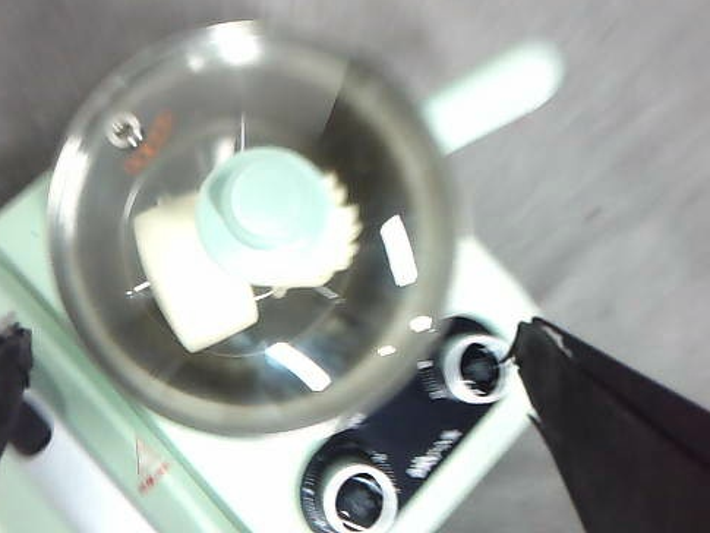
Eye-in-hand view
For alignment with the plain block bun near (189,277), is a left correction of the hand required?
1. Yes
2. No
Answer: 1.
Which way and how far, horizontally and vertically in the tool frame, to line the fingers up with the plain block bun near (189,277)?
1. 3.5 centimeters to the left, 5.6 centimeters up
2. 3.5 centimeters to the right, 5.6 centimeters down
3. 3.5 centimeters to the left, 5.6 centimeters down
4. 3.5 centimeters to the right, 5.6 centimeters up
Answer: 3.
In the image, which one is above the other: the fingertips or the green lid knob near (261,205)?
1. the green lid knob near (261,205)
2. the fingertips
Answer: 1.
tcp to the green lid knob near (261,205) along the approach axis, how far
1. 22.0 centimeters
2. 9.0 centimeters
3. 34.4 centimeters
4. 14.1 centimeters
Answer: 2.
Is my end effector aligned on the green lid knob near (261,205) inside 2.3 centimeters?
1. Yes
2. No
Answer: 1.
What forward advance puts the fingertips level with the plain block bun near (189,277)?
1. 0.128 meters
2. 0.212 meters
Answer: 1.
